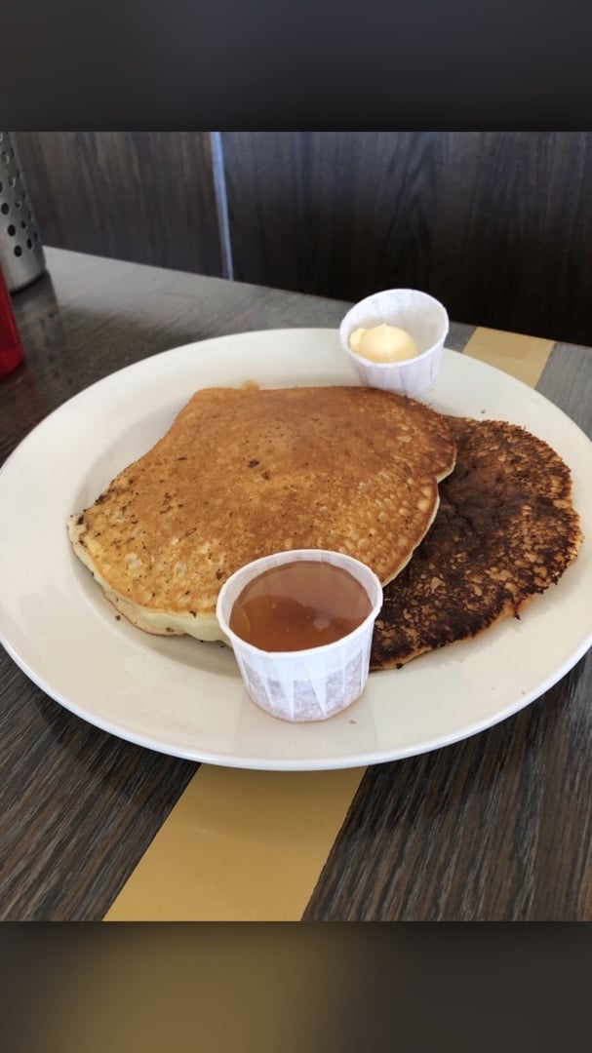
**Question:** What's the depth to the dark browned pancake at (483,543)?
**Answer:** It's roughly 419 mm from the lens.

**Question:** From the camera, how far is pixel (448,647)?
**Answer:** Somewhere near 380 mm.

**Question:** Is the camera more than 570 mm away from the golden brown pancake at (261,494)?
**Answer:** no

**Question:** Which is nearest the camera out of the pleated paper cup at (309,667) and the butter pat?
**Answer:** The pleated paper cup is closer to the camera.

**Question:** What's the camera's distance to pixel (188,682)?
**Answer:** About 373 mm from the camera.

**Question:** Which one is more in the foreground, pixel (189,817) or pixel (173,496)?
**Answer:** pixel (189,817)

